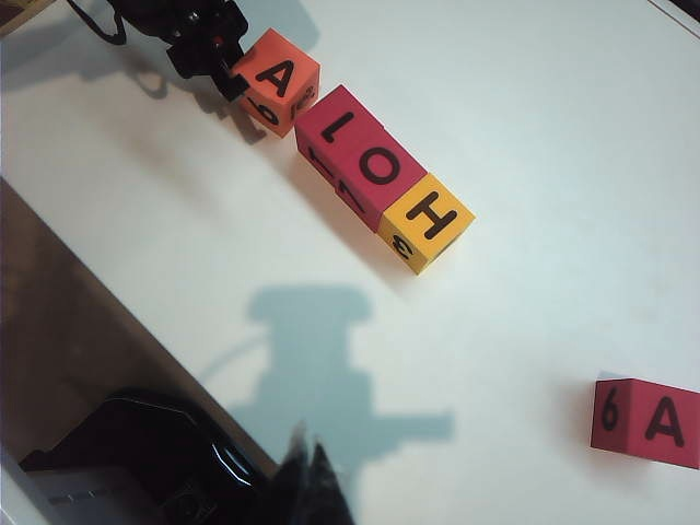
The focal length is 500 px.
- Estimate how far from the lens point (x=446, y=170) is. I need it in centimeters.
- 43.3 centimeters.
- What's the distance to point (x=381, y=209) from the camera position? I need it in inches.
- 13.8 inches.
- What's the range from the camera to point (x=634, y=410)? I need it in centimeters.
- 33.9 centimeters.
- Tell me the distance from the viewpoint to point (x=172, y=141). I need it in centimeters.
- 42.9 centimeters.
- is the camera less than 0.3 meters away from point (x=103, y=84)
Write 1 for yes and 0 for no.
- 0
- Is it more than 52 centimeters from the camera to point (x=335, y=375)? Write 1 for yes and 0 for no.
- 0
